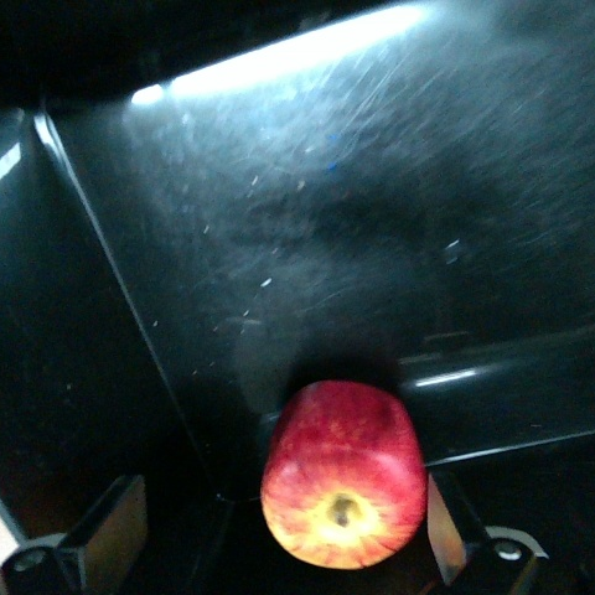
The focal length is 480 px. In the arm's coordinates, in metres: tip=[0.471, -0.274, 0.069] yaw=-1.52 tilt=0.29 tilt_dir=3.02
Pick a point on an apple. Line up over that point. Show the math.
Apple: pixel (343, 475)
Where the gripper would land: (295, 448)
Gap right in the picture ≈ 0.019 m
Gap up in the picture ≈ -0.007 m
Picture right, in the arm's axes = (cos(yaw), sin(yaw)) = (cos(-1.52), sin(-1.52)) = (0.051, -0.999)
Picture up, in the arm's axes = (-sin(yaw), cos(yaw)) = (0.999, 0.051)
Move = gap right * picture right + gap up * picture up = 0.019 * (0.051, -0.999) + (-0.007) * (0.999, 0.051) = (-0.006, -0.019) m
Target = tip + move = (0.471, -0.274) + (-0.006, -0.019) = (0.465, -0.293) m
Distance to move = sqrt((-0.006)^2 + (-0.019)^2) = 0.01992 m
Already lined up (within 0.02 m)? 0.01992 < 0.02, so yes
